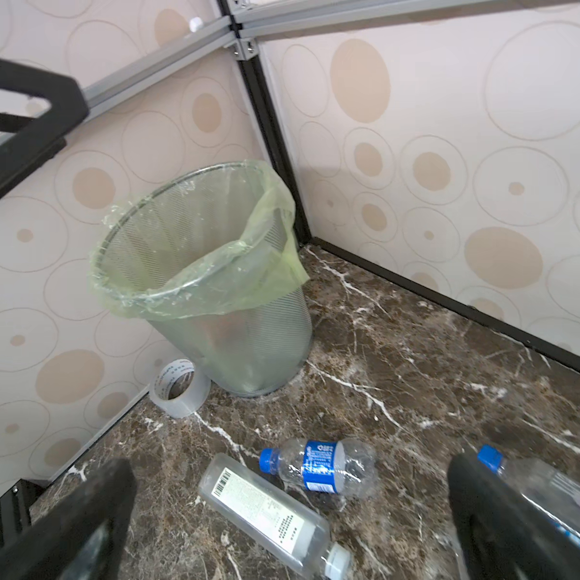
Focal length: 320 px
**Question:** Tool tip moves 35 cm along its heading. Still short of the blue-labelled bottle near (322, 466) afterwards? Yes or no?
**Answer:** no

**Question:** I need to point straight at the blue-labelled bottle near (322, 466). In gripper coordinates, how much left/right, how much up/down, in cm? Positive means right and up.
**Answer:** 4.2, -28.1

